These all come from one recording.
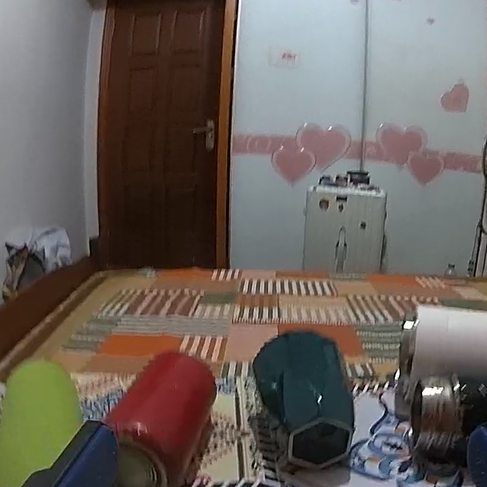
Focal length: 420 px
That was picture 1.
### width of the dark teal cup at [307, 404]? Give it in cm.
5.7

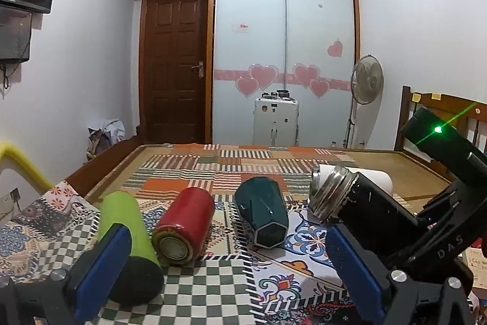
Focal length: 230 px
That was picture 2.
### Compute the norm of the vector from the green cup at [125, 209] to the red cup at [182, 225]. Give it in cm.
8.2

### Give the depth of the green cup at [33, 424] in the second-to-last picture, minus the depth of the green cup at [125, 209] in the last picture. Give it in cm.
-6.5

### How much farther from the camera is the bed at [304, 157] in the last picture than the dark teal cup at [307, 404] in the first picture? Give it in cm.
100.7

